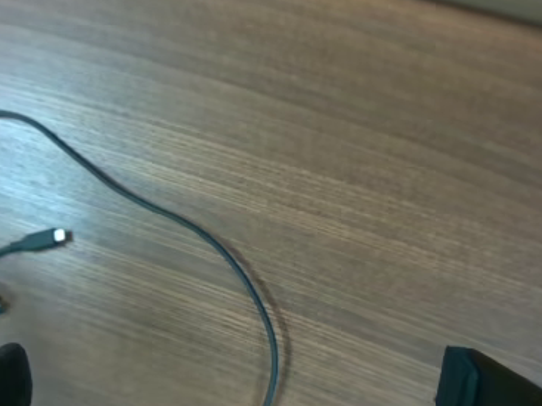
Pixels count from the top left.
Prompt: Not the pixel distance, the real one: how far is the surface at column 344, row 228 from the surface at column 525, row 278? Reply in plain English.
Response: The 3D distance between the surface at column 344, row 228 and the surface at column 525, row 278 comes to 11.6 cm.

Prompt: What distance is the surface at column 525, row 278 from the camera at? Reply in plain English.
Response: Seen from the camera, the surface at column 525, row 278 lies at a depth of 31.2 cm.

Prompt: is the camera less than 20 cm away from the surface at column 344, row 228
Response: No.

